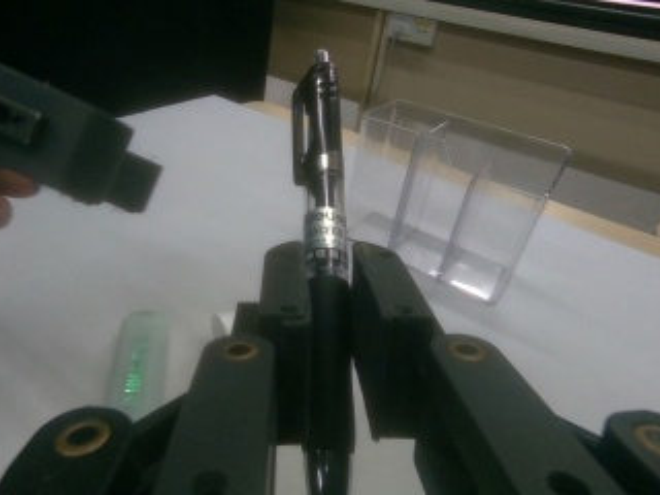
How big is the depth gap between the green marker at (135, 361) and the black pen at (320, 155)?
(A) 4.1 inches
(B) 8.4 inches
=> A
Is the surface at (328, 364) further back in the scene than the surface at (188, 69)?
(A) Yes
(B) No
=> B
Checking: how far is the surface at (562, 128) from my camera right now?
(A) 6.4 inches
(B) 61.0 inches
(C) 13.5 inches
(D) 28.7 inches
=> B
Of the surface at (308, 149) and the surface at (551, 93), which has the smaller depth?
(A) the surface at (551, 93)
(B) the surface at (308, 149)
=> B
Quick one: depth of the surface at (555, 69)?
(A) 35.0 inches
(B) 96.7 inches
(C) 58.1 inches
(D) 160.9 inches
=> C
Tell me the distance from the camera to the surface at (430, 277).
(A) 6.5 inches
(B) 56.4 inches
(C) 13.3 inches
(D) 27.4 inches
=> C
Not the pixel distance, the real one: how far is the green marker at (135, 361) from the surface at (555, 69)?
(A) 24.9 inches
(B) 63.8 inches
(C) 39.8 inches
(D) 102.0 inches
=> B
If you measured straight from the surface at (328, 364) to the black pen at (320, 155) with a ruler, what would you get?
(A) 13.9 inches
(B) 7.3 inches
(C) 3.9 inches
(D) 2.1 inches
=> D
